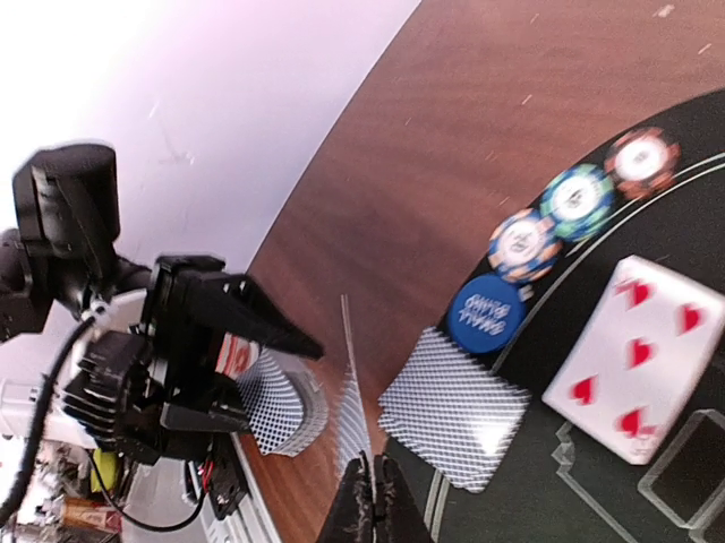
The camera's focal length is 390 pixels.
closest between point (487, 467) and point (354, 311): point (487, 467)
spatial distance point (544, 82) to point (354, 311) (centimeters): 23.9
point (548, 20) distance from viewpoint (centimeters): 26.7
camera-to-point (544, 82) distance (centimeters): 25.1
